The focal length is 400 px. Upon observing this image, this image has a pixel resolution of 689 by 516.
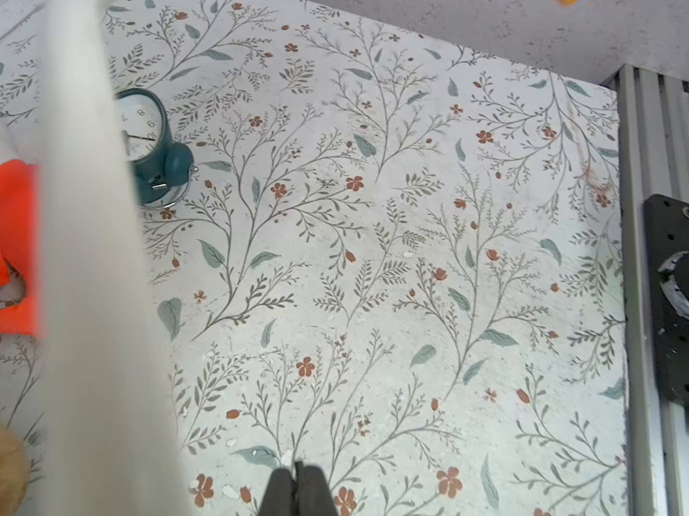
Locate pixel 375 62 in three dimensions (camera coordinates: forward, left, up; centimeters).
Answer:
(49.6, -3.4, 22.2)

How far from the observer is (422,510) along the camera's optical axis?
27.2cm

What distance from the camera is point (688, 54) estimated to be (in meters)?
0.53

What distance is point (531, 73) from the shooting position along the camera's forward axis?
52.3 centimetres

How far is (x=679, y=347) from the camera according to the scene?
350mm

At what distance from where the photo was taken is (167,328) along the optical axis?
0.30 metres

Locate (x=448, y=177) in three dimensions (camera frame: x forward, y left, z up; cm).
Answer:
(42.0, -10.1, 7.6)

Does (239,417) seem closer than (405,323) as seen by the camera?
Yes

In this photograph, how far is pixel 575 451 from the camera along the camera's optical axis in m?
0.31

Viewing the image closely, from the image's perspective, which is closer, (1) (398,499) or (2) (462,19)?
(1) (398,499)

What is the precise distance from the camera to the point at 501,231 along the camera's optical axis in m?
0.40

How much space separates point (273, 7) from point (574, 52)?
1.301ft

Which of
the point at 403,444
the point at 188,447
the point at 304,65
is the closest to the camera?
the point at 188,447

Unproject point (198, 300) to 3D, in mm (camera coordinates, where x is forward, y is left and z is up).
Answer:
(318, 120, -32)

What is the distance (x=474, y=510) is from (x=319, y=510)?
0.813 feet

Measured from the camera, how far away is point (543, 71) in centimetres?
52.9

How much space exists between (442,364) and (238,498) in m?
0.17

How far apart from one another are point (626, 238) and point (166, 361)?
0.43 metres

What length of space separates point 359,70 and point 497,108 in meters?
0.17

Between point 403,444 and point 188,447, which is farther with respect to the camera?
point 403,444

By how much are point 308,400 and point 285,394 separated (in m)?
0.02

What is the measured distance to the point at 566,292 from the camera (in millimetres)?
374

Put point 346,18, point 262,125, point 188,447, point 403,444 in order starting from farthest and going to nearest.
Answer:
point 346,18, point 262,125, point 403,444, point 188,447
